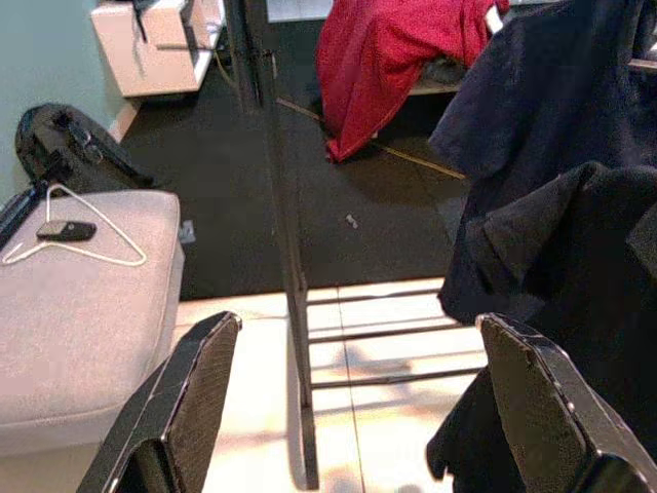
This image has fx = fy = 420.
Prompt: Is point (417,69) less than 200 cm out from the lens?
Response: yes

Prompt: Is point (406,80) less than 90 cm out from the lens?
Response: no

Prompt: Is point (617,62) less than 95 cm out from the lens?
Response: yes

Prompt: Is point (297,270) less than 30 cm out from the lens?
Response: no

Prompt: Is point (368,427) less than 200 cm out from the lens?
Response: yes

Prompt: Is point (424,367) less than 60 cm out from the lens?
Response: no

